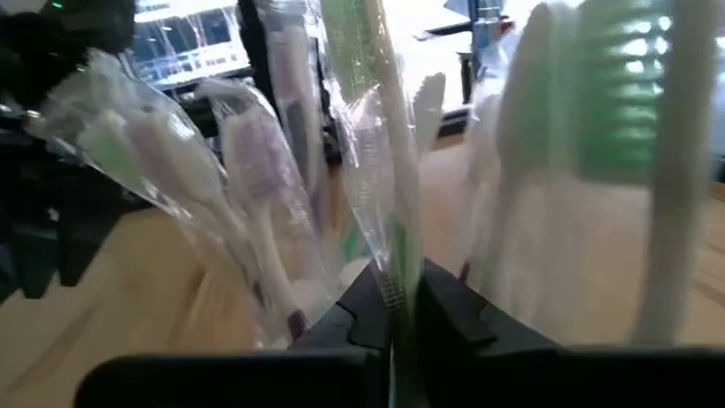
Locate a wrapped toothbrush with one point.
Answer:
[388,228]

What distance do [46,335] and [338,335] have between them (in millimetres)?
400

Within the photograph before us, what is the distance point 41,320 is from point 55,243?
0.107 m

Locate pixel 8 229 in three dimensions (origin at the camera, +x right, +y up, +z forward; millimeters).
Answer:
(-270, -19, 284)

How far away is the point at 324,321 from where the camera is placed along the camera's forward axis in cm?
6.6

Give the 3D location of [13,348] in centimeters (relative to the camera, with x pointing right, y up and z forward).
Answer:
(-30.2, -12.5, 32.2)

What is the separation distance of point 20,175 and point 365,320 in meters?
0.346

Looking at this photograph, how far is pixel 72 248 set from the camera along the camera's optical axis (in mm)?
276

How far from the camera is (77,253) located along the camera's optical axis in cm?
27.9

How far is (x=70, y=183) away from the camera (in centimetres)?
28.3

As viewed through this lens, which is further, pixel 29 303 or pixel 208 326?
pixel 29 303

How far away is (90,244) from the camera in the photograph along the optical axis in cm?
28.8

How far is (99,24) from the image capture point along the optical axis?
0.328 m

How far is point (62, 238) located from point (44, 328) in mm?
131

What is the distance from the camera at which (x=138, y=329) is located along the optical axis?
0.312 m

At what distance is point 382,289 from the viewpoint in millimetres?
81

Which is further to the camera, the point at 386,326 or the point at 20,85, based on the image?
the point at 20,85
